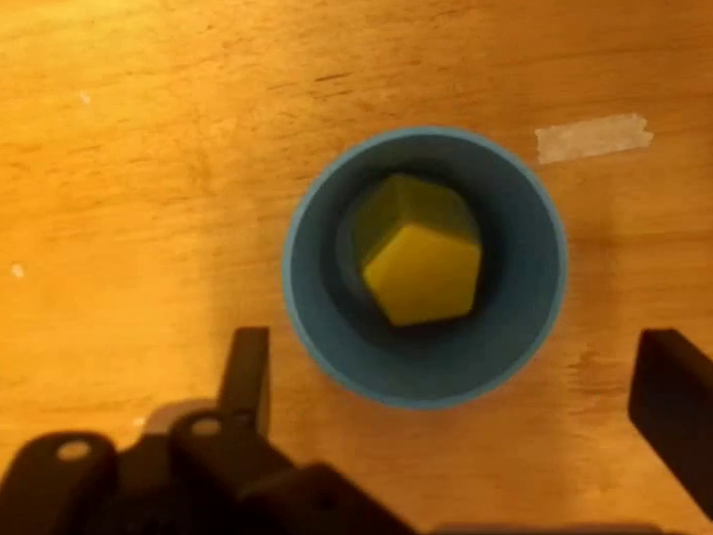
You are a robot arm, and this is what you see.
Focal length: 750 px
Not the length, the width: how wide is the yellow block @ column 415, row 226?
0.038 m
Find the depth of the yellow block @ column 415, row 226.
0.220 m
